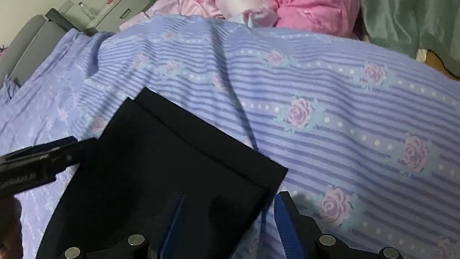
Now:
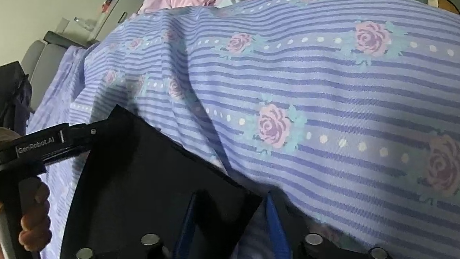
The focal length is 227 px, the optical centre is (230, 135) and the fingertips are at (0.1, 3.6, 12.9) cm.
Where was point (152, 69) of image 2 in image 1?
[189, 62]
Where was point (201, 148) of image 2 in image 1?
[235, 128]
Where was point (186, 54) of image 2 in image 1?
[225, 58]
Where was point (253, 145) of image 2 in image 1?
[282, 125]
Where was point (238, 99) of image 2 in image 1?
[276, 94]
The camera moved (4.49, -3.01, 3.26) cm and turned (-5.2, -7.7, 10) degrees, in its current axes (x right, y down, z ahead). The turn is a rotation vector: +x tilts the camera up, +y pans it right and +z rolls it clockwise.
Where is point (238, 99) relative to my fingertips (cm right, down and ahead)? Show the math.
Match in image 1: (276, 94)
Lens distortion: small
Without the rotation = (276, 94) rotated by (5.2, 7.7, -10) degrees = (300, 60)
Disparity in x = 300 - 238 = 62 px
Pixels from centre = 300 - 230 = 70 px
Depth = (focal length · move right - pixels from centre · move ahead) / disparity = (227 · 4.49 - 70 · 3.26) / 62 = (1019.23 - 228.2) / 62 = 791.03 / 62 = 12.8 cm
Right of the camera = (x - centre x) · depth / focal length = (238 - 230) · 12.8 / 227 = 0.5 cm
Down from the camera = (y - centre y) · depth / focal length = (99 - 135) · 12.8 / 227 = -2.0 cm
Offset = (right, down, depth) - fingertips = (0.5, -2.0, 12.8) - (0.1, 3.6, 12.9) = (0.4, -5.6, -0.1) cm
Between the fingers? no
